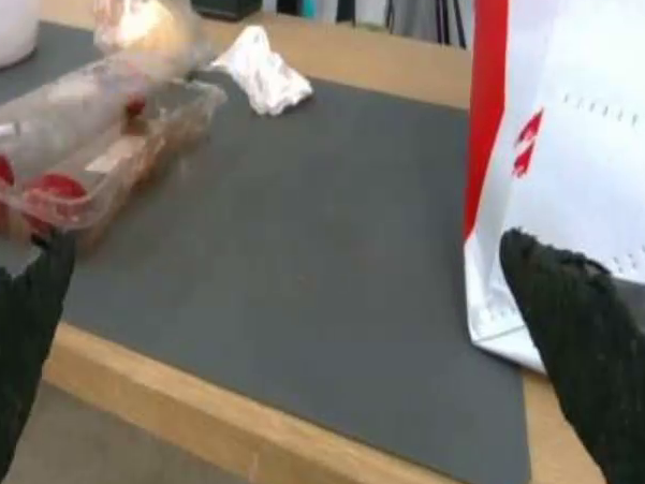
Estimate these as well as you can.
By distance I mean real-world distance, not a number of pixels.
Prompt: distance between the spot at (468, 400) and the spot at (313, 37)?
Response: About 56 cm.

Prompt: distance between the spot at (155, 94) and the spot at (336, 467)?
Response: About 27 cm.

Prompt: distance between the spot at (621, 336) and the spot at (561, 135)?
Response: About 16 cm.

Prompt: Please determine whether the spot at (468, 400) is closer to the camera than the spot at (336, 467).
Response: No.

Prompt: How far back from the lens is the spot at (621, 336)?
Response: About 10 cm.

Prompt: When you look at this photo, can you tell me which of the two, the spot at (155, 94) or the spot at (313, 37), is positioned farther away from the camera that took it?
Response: The spot at (313, 37).

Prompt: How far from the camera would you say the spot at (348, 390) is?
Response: About 24 cm.

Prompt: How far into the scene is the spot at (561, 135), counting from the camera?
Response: About 24 cm.

